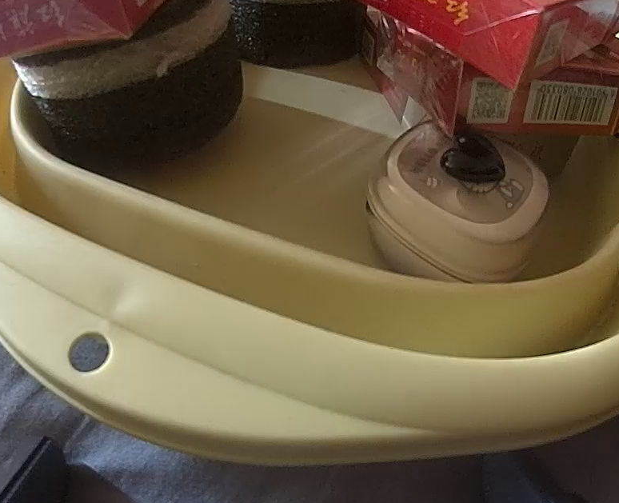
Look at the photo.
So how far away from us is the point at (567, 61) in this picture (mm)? ~94 mm
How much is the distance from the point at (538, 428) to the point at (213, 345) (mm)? ~48 mm
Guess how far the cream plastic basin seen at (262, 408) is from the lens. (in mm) ~63 mm
